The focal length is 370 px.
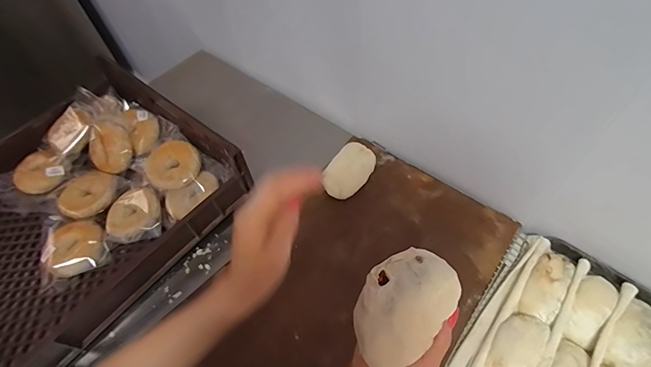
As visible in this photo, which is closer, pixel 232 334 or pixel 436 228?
pixel 232 334

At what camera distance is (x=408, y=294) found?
1.115 ft

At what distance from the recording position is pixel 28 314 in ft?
2.224

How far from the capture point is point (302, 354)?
2.031ft

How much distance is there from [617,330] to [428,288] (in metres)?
0.466

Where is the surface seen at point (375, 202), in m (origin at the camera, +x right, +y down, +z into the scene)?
(0.106, 0.039, 0.769)

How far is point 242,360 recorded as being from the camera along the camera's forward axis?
59.7cm

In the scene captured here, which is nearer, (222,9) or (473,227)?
(473,227)

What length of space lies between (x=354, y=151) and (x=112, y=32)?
111.3 cm

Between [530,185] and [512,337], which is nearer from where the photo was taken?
[512,337]

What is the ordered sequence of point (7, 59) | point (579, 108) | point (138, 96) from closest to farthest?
point (579, 108), point (138, 96), point (7, 59)

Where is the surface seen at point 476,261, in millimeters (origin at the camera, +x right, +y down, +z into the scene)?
(280, 144, 677)

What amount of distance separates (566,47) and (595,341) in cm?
54.0

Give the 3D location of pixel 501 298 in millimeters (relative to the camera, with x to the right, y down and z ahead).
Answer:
(311, 202, 646)

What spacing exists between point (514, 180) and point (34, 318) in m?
0.946

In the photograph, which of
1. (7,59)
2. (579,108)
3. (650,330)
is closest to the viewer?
(650,330)

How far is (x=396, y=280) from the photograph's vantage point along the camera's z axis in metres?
0.350

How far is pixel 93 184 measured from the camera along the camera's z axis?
2.535 feet

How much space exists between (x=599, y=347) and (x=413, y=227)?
0.348 meters

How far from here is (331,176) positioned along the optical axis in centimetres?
77.1

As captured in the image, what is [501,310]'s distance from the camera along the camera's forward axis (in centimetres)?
63.1

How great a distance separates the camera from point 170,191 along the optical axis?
2.505 feet

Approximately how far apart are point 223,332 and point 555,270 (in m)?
0.572
